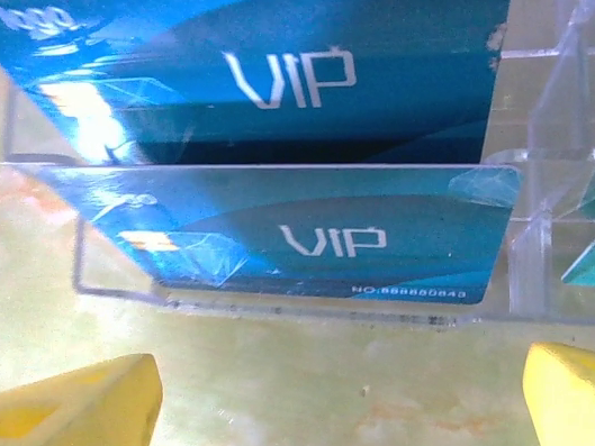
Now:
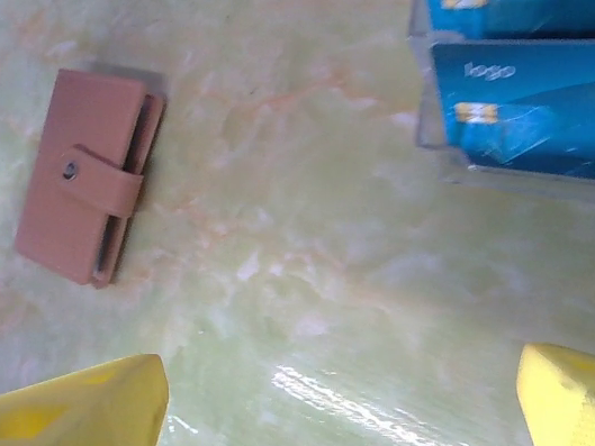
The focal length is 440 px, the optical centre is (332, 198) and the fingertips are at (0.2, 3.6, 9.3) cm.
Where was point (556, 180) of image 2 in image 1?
[281, 299]
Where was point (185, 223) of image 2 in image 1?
out of view
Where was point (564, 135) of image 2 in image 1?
[258, 259]
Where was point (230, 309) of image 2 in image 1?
out of view
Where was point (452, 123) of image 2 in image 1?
[132, 251]
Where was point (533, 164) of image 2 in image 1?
[249, 286]
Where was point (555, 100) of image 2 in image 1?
[222, 226]
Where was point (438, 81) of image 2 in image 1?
[79, 209]
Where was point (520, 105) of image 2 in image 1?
[189, 232]
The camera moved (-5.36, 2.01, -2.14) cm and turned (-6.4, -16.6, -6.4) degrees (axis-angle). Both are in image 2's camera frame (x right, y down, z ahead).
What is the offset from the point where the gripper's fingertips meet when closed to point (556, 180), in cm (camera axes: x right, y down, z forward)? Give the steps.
Same point in image 1: (281, 299)
Lens distortion: small
With the camera's turn undone = (281, 299) rotated by (6.4, 16.6, 6.4) degrees = (401, 249)
Shift in x = 401 − 556 = -155 px
Pixels from centre = 401 − 332 = 69 px
Depth = (focal length × move right − pixels from centre × move ahead) / shift = (440 × (-5.36) − 69 × (-2.14)) / (-155) = (-2358.4 − (-147.66)) / (-155) = -2210.74 / (-155) = 14.3 cm
Right of the camera = (x − centre x) × depth / focal length = (556 − 332) × 14.3 / 440 = 7.3 cm
Down from the camera = (y − centre y) × depth / focal length = (180 − 198) × 14.3 / 440 = -0.6 cm
From the fingertips = (right, down, depth) − fingertips = (7.3, -0.6, 14.3) − (0.2, 3.6, 9.3) = (7.1, -4.2, 5.0) cm
Between the fingers? no
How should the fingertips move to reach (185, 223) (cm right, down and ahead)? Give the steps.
Same point in image 1: out of view, so can't triangulate
Depth ≈ 21.2 cm
Right of the camera = (x − centre x) × depth / focal length = (185 − 332) × 21.2 / 440 = -7.1 cm
Down from the camera = (y − centre y) × depth / focal length = (223 − 198) × 21.2 / 440 = 1.2 cm
From the fingertips = (right, down, depth) − fingertips = (-7.1, 1.2, 21.2) − (0.2, 3.6, 9.3) = (-7.3, -2.4, 11.9) cm
Between the fingers? no
